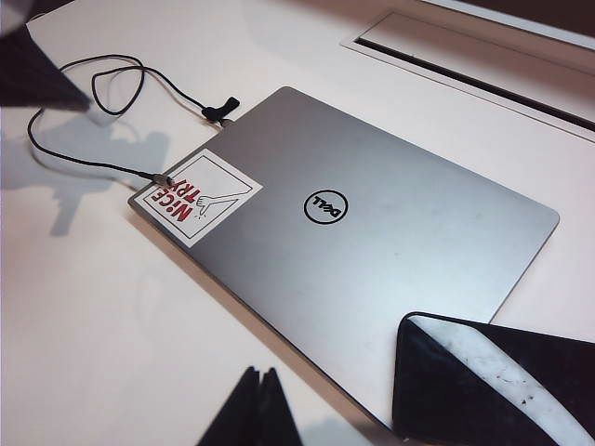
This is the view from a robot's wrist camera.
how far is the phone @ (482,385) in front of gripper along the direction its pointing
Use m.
0.117
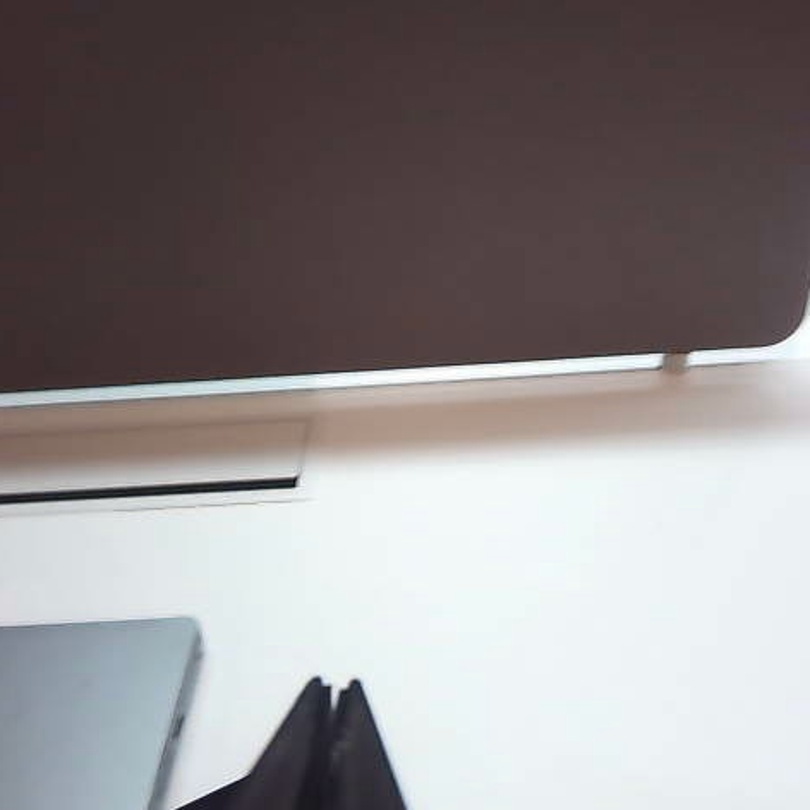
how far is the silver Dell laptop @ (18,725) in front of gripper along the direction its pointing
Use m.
0.190
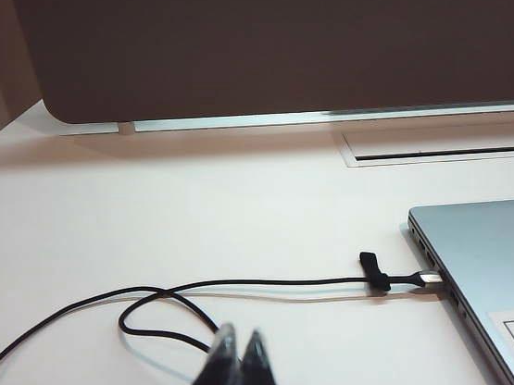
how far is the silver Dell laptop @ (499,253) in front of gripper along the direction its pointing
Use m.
0.197
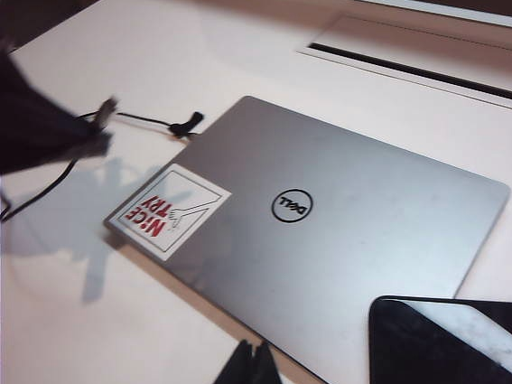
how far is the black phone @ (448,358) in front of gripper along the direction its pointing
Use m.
0.120
